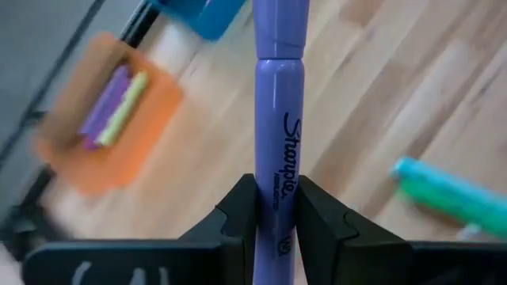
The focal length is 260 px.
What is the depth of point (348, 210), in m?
0.074
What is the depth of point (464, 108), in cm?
28.1
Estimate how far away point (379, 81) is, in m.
0.306
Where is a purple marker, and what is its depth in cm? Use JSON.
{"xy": [280, 15], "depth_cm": 7.6}
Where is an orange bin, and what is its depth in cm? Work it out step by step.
Pixel: (101, 169)
Opposite edges: (69, 181), (143, 58)
Apparent size = sqrt((143 - 69)^2 + (181 - 58)^2) = 144 px
True size ≈ 19.5 cm
Distance = focal length * true size / apparent size = 260 * 19.5 / 144 = 35.2 cm
